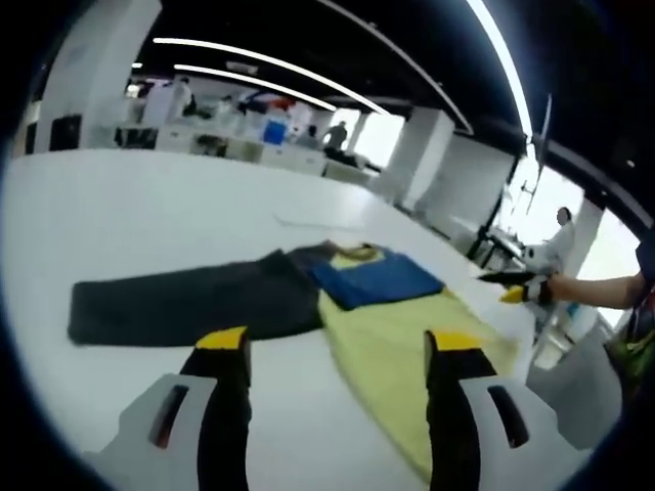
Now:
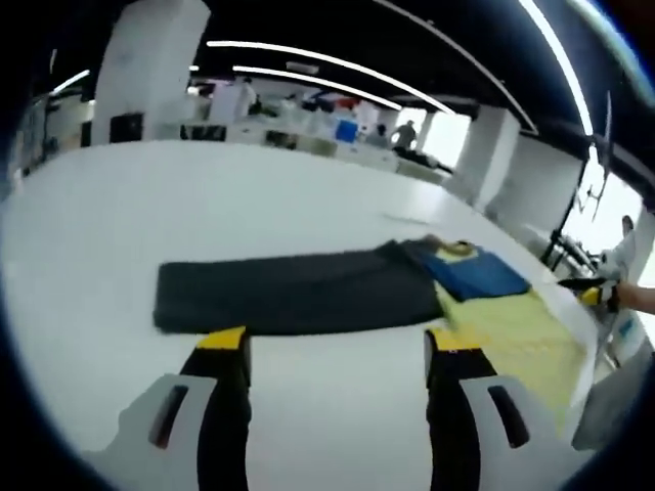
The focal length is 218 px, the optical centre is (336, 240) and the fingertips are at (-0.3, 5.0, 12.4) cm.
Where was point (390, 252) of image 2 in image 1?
[273, 262]
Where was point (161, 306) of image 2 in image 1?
[75, 322]
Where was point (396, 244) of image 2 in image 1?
[282, 254]
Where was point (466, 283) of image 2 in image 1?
[359, 290]
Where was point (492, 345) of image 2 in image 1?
[390, 350]
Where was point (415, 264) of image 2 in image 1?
[298, 274]
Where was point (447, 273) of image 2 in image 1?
[337, 281]
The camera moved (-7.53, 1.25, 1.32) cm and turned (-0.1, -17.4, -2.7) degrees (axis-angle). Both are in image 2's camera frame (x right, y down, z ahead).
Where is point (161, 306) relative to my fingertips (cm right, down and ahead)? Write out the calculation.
Same point in image 1: (75, 322)
Lens distortion: too large to triangulate
Depth ≈ 14.2 cm
Right of the camera ≈ -15.7 cm
Down from the camera ≈ 6.0 cm
From the fingertips = (right, down, depth) - fingertips = (-15.7, 6.0, 14.2) - (-0.3, 5.0, 12.4) = (-15.4, 1.0, 1.8) cm
Between the fingers? no
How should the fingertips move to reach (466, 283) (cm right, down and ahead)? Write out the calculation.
Same point in image 1: (359, 290)
Lens distortion: too large to triangulate
Depth ≈ 29.0 cm
Right of the camera ≈ 20.2 cm
Down from the camera ≈ 6.8 cm
From the fingertips = (right, down, depth) - fingertips = (20.2, 6.8, 29.0) - (-0.3, 5.0, 12.4) = (20.5, 1.8, 16.6) cm
Between the fingers? no
